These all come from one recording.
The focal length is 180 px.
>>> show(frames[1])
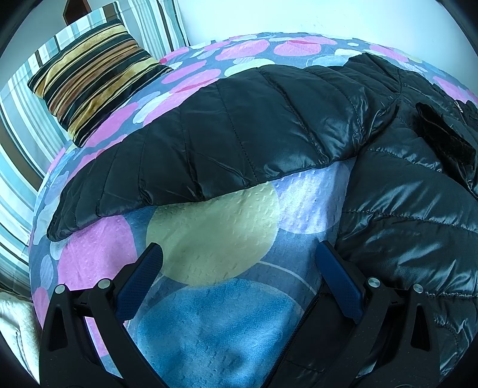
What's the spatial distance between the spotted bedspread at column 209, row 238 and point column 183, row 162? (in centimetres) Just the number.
7.0
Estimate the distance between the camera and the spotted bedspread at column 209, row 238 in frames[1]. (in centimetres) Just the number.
11.5
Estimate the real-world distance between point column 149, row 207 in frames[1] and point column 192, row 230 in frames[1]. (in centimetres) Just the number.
5.3
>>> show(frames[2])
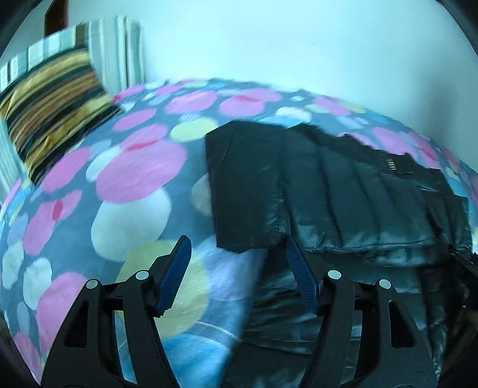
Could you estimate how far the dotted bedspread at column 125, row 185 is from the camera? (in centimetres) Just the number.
24.8
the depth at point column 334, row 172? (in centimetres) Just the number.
17.3
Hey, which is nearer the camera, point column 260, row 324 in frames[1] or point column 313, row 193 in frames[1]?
point column 260, row 324 in frames[1]
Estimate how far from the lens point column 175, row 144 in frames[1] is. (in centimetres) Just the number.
15.8
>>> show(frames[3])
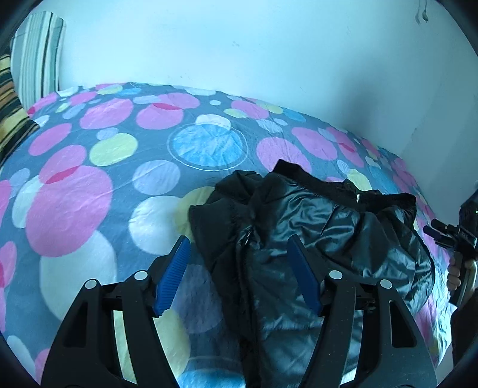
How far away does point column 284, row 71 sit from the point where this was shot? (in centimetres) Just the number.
54.4
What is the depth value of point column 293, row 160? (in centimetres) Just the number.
39.9
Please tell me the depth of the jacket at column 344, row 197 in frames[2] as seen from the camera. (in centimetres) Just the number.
15.2
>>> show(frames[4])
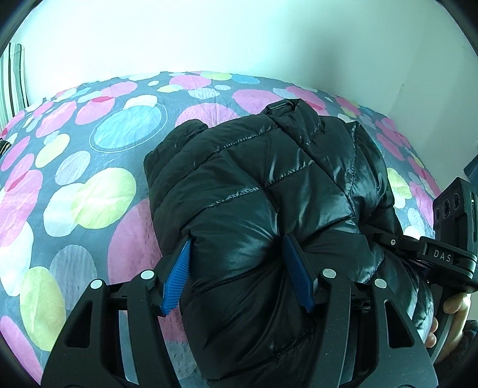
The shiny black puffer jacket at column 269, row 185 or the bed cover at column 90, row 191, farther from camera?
bed cover
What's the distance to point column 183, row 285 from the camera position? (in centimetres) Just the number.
9.3
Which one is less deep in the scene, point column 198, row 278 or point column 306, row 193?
point column 198, row 278
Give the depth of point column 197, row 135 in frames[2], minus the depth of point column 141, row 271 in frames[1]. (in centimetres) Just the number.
26.5
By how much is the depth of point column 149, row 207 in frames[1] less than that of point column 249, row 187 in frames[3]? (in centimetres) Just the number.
8.8
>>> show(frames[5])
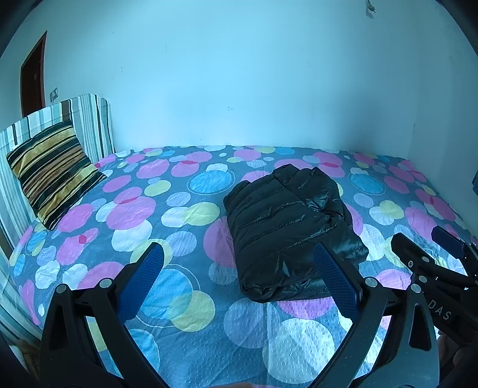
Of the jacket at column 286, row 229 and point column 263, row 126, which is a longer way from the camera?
point column 263, row 126
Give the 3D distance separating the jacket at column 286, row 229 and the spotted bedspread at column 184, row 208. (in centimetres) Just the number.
33.0
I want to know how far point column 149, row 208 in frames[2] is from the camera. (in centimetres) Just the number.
21.7
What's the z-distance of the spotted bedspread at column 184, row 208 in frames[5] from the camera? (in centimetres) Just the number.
50.4
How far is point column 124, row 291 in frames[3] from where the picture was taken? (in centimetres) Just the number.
5.8
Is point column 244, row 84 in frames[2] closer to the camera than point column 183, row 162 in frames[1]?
No
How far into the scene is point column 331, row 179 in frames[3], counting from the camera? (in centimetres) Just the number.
39.5
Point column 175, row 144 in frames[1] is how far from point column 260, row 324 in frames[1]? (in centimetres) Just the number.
15.5
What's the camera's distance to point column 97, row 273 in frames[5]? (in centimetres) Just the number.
28.8
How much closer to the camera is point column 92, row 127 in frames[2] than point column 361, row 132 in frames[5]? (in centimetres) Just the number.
36.8
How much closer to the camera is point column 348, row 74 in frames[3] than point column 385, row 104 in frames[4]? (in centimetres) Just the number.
14.1
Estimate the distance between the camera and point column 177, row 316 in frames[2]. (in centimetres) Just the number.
13.1
